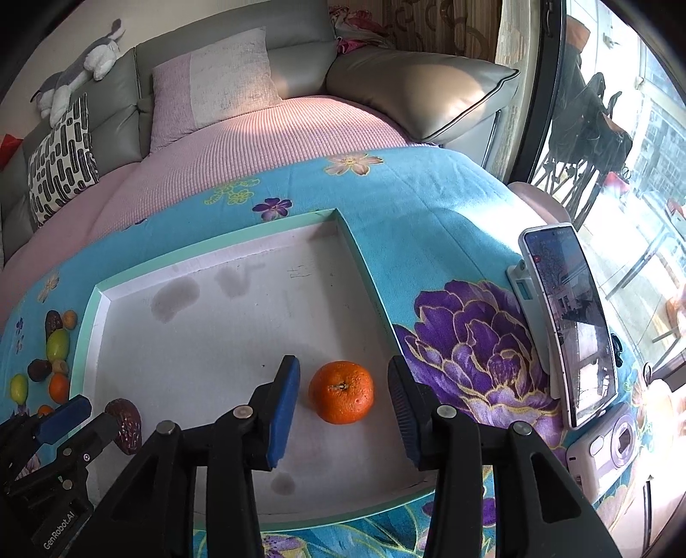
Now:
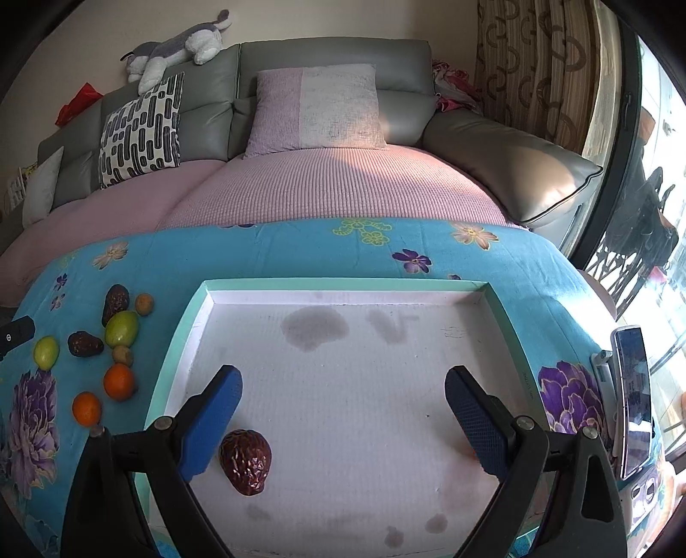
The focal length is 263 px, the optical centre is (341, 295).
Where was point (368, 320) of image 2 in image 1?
[216, 279]
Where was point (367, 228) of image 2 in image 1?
[235, 189]
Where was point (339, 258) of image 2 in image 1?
[203, 227]
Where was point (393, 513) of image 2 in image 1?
hidden
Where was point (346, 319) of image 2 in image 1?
[198, 284]
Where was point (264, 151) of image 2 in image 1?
[166, 142]
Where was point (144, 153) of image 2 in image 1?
[65, 181]
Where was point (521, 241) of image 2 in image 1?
[415, 157]
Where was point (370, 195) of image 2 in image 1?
[250, 154]
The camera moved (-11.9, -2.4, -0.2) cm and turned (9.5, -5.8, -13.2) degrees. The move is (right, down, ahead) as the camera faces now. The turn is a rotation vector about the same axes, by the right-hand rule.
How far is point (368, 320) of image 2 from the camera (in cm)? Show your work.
Match in image 1: (216, 279)
Lens distortion: too large to triangulate
Estimated depth ≈ 24.6 cm
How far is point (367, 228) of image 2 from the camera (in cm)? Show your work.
Match in image 1: (235, 189)
Lens distortion: too large to triangulate
Estimated depth ≈ 36.1 cm
